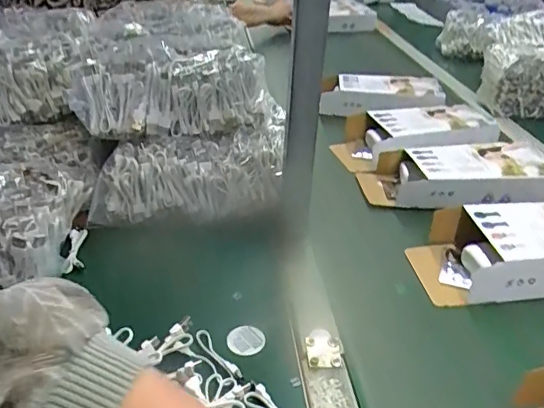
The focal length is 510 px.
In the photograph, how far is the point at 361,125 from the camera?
2.731ft

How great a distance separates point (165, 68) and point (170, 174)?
120 mm

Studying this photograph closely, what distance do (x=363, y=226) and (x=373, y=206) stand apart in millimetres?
32

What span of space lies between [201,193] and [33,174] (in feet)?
0.590

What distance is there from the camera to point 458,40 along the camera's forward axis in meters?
1.239

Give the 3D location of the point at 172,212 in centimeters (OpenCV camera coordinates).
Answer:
(-11.8, 1.0, 59.9)

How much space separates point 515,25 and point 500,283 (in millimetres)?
669

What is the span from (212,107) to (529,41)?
2.233 feet

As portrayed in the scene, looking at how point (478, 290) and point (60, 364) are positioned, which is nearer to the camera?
point (60, 364)

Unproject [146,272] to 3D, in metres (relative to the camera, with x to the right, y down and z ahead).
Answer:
(-0.151, 0.082, 0.610)

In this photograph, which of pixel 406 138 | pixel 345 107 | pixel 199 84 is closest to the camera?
pixel 199 84

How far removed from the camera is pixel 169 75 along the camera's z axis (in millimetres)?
558

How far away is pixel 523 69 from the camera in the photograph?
0.892m

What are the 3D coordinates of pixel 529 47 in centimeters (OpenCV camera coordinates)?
(47.4, -28.7, 93.4)

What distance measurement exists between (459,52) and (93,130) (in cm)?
99.2

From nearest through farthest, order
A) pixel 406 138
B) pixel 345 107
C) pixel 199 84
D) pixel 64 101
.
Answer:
pixel 199 84, pixel 64 101, pixel 406 138, pixel 345 107

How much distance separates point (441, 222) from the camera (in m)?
0.596

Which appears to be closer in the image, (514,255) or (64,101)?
(514,255)

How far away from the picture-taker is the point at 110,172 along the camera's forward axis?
57.8 centimetres

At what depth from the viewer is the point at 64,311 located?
0.238 m

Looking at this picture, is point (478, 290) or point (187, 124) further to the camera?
point (187, 124)

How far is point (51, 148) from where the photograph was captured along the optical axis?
60.4 centimetres

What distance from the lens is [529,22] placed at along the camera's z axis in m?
0.966
